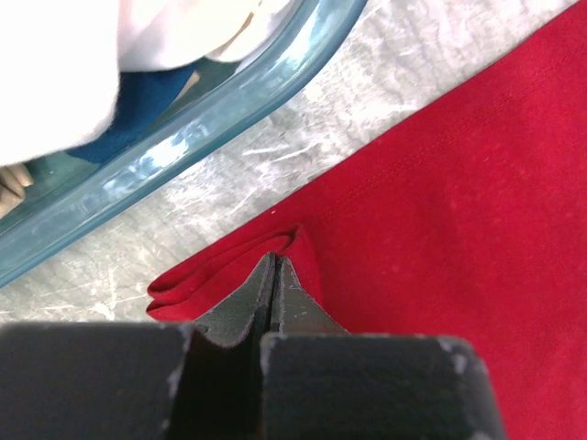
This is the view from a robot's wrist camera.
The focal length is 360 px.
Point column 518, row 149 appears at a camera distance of 19.5 centimeters.
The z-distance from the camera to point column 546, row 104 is 18.8 centimeters.
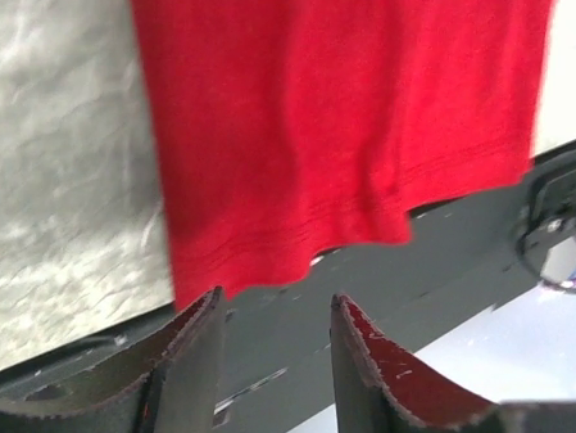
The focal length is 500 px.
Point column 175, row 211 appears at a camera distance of 19.1 centimeters.
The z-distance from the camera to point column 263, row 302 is 24.8 centimeters.
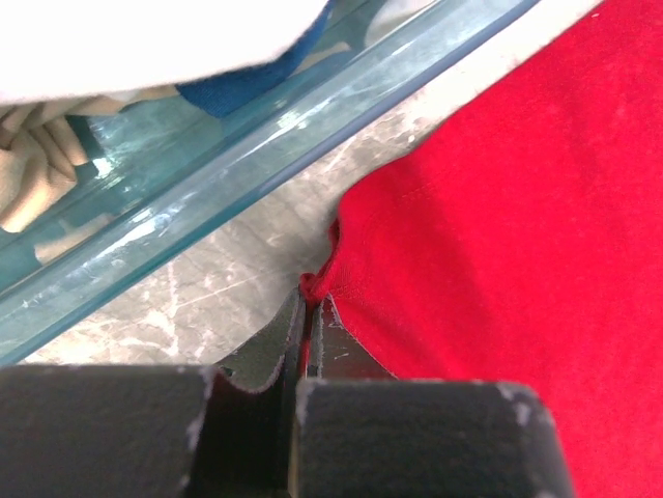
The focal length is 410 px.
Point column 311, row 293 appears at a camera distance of 14.1 centimeters.
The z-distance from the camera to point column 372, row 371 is 8.0 centimeters.
